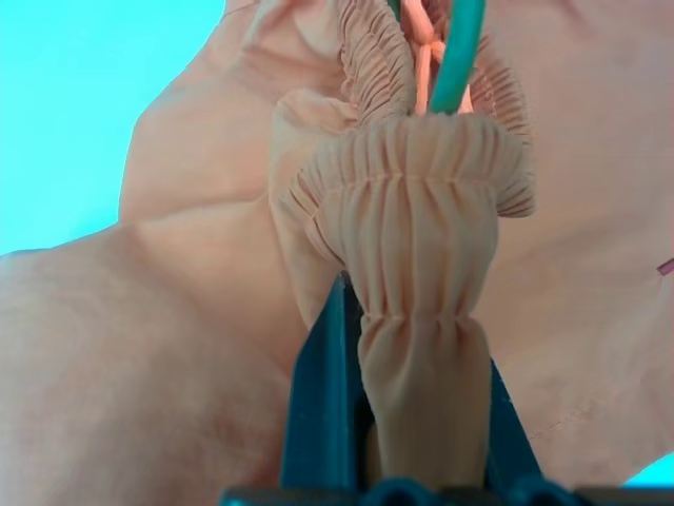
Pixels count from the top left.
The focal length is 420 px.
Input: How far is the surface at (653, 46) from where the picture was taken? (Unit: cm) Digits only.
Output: 18.4
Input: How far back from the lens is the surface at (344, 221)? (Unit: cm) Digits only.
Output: 6.7
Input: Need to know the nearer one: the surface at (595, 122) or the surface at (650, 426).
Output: surface at (650, 426)
